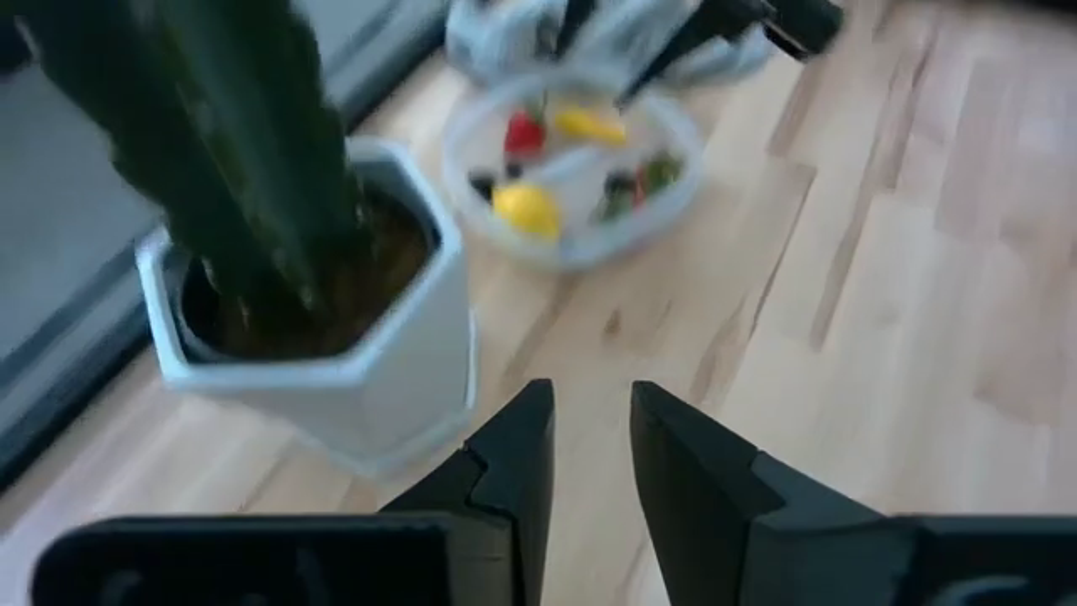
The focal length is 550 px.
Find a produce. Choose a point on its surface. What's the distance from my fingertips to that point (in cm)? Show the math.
Where the fingertips would meet: pixel (594, 404), depth ≈ 11.0 cm
Produce: pixel (525, 209), depth ≈ 39.0 cm
Forward = object depth − fingertip depth = 39.0 − 11.0 = 28.0 cm
Right of the fingertips ≈ -2.3 cm
Down from the fingertips ≈ -9.0 cm
Distance = √(forward² + right² + down²) = √(28.0² + (-2.3)² + (-9.0)²) = 29.5 cm
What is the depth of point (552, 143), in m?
0.472
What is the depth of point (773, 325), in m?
0.393
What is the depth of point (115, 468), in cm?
34.7
